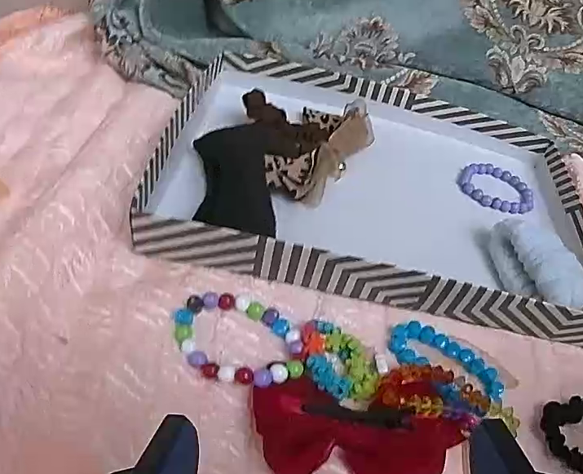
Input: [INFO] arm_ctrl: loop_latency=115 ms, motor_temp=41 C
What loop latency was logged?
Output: The logged loop latency was 115 ms.
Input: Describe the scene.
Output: An open box with a striped rim sits on pink fabric, holding a few hair accessories and a purple beaded bracelet. In front of it lie colourful beaded bracelets and a red bow. A patterned teal fabric is behind the box.
Input: From where the camera stands, is the light blue scrunchie @ (x=539, y=259) or the red bow @ (x=355, y=446) closer?
Output: The red bow.
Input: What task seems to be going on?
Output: Hair accessories and bracelets seem to be being sorted into or out of a box.
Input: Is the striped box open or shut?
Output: The striped box is open.
